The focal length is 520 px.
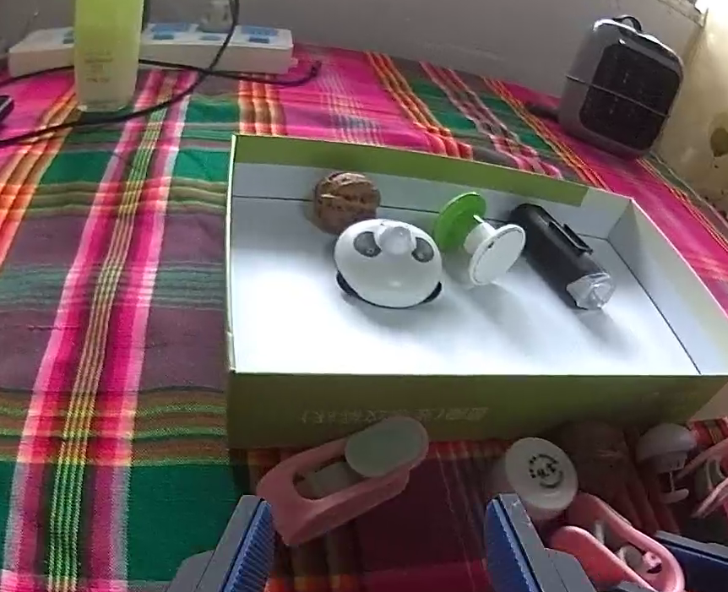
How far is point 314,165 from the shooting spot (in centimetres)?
24.8

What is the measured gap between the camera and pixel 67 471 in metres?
0.132

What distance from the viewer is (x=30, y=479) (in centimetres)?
12.7

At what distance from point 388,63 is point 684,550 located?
50.8 cm

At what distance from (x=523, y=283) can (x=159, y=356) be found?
17.3 cm

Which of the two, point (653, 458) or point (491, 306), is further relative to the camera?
point (491, 306)

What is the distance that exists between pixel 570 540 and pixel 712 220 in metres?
0.448

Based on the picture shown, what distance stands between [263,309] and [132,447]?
0.074 meters

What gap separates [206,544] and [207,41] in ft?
1.288

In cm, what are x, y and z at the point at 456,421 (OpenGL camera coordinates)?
(3.0, -4.0, -16.1)

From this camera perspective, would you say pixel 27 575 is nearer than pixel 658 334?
Yes

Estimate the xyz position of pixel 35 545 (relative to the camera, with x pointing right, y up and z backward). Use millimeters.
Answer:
(-94, -66, -112)

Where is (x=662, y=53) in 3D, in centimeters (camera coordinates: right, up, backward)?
(28.6, 25.2, -41.3)

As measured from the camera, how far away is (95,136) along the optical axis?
0.928 ft

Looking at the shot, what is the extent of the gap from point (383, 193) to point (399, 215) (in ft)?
0.047

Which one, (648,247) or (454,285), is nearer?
(454,285)

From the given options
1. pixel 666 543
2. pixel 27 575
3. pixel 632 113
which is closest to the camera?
pixel 27 575

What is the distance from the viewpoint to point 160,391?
0.161m

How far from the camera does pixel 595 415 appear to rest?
0.580ft

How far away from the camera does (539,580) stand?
77mm

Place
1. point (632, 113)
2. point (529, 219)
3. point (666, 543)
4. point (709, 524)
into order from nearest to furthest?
point (666, 543)
point (709, 524)
point (529, 219)
point (632, 113)

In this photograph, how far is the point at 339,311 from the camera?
0.675 ft

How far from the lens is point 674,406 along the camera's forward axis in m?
0.187
